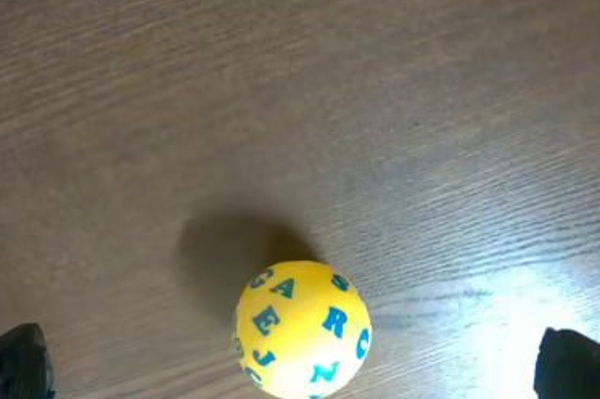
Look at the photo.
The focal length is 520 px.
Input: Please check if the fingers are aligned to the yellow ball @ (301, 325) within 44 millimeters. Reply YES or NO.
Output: NO.
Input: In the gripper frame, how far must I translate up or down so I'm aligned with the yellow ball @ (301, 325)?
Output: It's 8.8 centimeters down.
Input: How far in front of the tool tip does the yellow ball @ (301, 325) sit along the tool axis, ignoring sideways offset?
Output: Around 10.5 centimeters forward.
